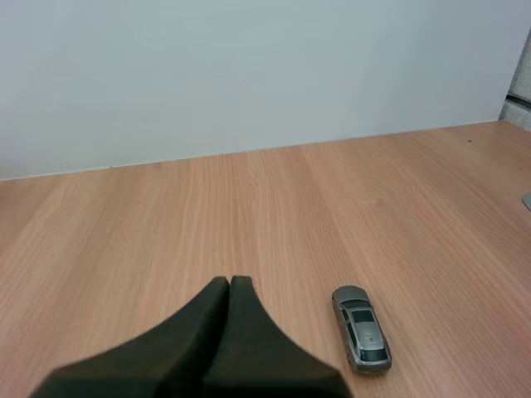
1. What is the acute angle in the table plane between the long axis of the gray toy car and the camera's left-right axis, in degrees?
86 deg.
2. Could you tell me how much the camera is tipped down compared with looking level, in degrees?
35 deg.
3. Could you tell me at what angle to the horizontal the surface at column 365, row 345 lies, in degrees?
14 deg.
